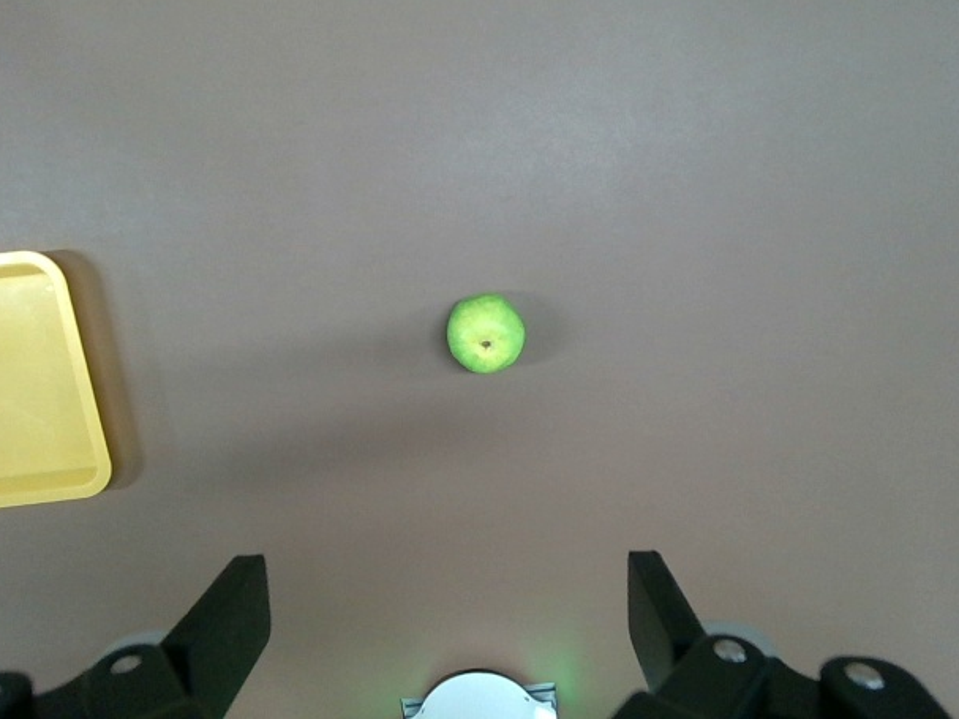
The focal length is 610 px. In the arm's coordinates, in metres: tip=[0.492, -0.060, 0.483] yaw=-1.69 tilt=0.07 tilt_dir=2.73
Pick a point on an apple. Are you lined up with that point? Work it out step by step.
Apple: at (485, 334)
Spot straight below the gripper: (481, 324)
Error right in the image ≈ 0.004 m
Error up in the image ≈ -0.010 m
Image right, in the arm's axes = (cos(yaw), sin(yaw)) = (cos(-1.69), sin(-1.69)) = (-0.119, -0.993)
Image up, in the arm's axes = (-sin(yaw), cos(yaw)) = (0.993, -0.119)
Move = error right · image right + error up · image up = 0.004 · (-0.119, -0.993) + (-0.010) · (0.993, -0.119) = (-0.010, -0.003) m
Target = tip + move = (0.492, -0.060) + (-0.010, -0.003) = (0.482, -0.063) m
Distance to move = √((-0.010)² + (-0.003)²) = 0.010 m
Lined up (within 0.02 m)? 0.010 < 0.02, so yes
